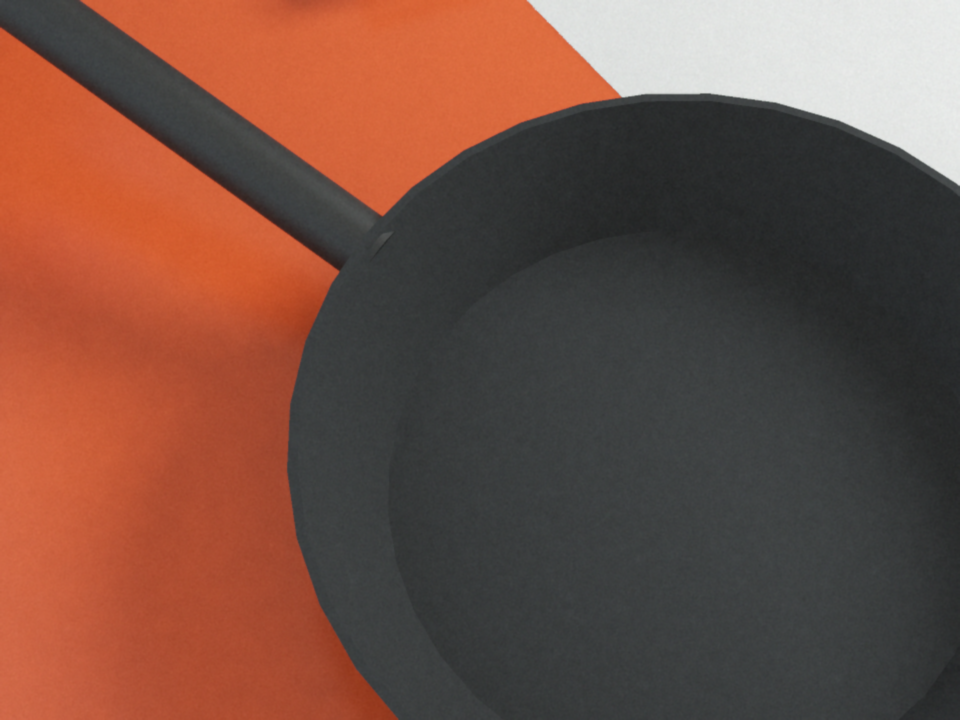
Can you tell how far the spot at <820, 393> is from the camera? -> 54.2cm.
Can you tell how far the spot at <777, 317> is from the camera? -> 55.4cm.
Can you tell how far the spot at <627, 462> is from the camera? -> 53.1cm.
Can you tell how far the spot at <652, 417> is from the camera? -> 53.8cm.
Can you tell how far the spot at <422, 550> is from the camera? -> 51.8cm.
